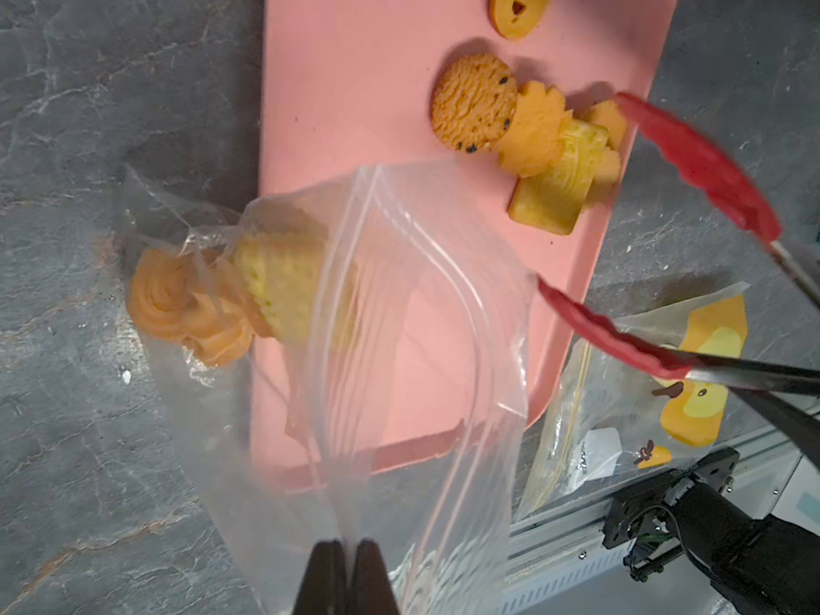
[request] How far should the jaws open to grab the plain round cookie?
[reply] 40 millimetres
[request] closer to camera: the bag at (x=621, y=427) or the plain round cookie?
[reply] The plain round cookie
